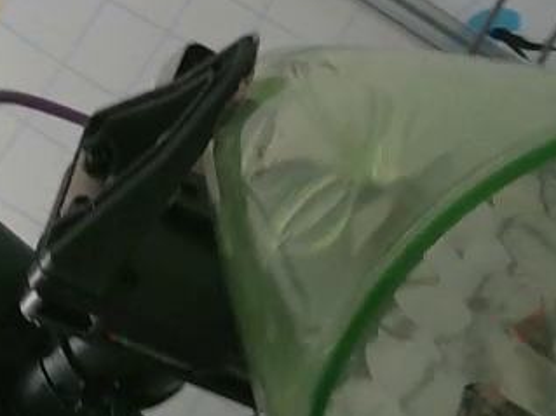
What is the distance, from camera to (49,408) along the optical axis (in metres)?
0.261

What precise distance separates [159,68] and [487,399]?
673 mm

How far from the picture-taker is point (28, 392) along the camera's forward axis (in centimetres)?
26.6

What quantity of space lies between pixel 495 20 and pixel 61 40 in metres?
0.449

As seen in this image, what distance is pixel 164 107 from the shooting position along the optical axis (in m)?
0.194

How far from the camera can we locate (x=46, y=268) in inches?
7.17

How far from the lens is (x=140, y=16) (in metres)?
0.718

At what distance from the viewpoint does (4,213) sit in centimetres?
69.1

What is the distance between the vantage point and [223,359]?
0.697 ft

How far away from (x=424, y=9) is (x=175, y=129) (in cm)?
62.3

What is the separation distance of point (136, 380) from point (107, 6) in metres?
0.567

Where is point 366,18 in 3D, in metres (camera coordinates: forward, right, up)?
(0.762, 0.096, 0.210)

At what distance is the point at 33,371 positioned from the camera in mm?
261

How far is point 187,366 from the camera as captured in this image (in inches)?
8.43

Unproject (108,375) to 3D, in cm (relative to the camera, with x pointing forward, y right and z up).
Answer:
(23.8, -6.0, -5.9)

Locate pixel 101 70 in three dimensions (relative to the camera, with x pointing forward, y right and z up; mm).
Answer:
(711, -189, 148)

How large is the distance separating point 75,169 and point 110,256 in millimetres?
35
